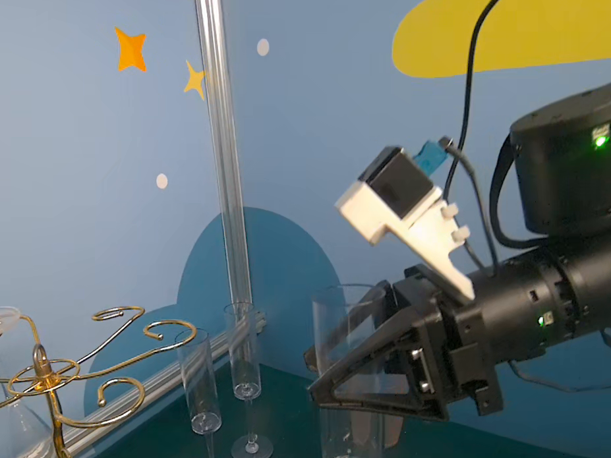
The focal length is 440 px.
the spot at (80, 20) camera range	635 millimeters.
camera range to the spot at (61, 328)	627 millimeters.
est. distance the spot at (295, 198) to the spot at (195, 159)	201 millimeters.
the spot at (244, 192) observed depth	915 millimeters.
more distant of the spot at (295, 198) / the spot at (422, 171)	The spot at (295, 198).
